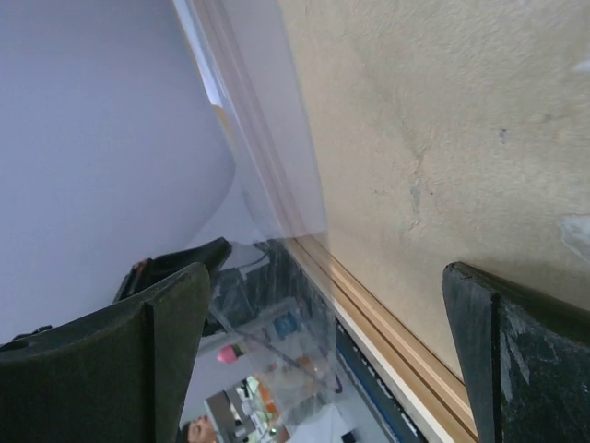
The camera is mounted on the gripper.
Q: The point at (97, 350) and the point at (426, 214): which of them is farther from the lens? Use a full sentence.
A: For the point at (97, 350) versus the point at (426, 214), the deeper object is the point at (426, 214).
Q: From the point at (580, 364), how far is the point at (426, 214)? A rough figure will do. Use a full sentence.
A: A straight line from the point at (580, 364) to the point at (426, 214) would be 9 cm long.
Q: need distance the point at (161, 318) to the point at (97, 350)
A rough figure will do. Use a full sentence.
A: In the real scene, the point at (161, 318) and the point at (97, 350) are separated by 3 cm, point to point.
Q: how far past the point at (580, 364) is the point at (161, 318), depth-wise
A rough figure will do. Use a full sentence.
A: The front-to-back separation from the point at (580, 364) back to the point at (161, 318) is 4 cm.
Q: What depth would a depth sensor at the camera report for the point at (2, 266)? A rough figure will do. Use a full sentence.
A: The distance between the lens and the point at (2, 266) is 80 cm.
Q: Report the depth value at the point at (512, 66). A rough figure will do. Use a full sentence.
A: The distance between the lens and the point at (512, 66) is 8 cm.
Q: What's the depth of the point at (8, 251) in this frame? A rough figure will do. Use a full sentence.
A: Looking through the camera, the point at (8, 251) is about 79 cm away.
